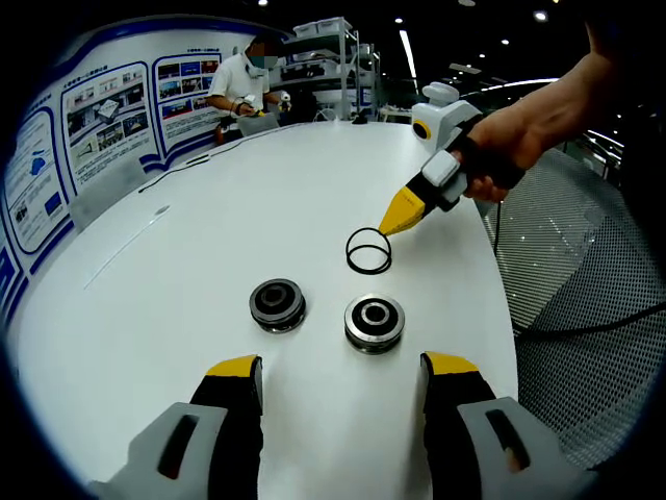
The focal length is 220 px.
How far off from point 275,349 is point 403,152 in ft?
2.035

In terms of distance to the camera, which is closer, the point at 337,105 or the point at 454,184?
the point at 454,184

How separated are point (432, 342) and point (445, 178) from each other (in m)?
0.134

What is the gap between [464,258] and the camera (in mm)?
211

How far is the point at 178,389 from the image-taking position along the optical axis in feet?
0.361

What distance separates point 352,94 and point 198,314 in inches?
122.52

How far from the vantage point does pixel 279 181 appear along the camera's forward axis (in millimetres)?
409

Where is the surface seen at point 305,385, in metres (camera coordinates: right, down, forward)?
(-0.021, 0.084, 0.124)

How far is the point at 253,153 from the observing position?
0.677 meters

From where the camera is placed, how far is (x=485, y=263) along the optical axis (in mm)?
203

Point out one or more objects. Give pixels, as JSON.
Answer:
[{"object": "rings", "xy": [349, 250]}]

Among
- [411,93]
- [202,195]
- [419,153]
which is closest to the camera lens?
[202,195]

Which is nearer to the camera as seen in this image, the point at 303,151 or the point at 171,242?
the point at 171,242

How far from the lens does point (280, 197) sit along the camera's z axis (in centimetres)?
34.7

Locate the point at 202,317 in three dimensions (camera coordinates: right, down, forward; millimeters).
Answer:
(-122, 55, 165)

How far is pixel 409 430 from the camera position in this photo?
0.313ft

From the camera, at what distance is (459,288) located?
18.1 cm

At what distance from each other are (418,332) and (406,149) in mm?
634
